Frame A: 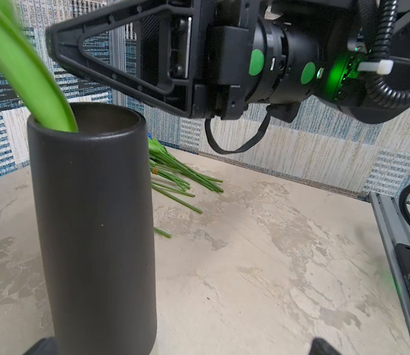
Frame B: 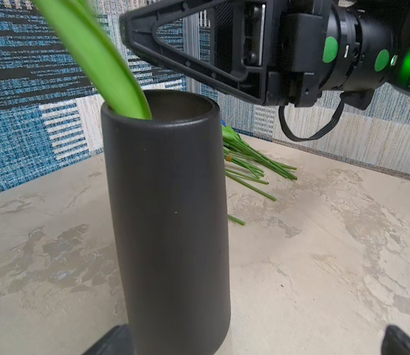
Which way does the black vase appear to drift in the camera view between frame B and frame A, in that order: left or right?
left
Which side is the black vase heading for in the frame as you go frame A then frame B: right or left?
right
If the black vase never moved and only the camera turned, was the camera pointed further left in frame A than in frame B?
no
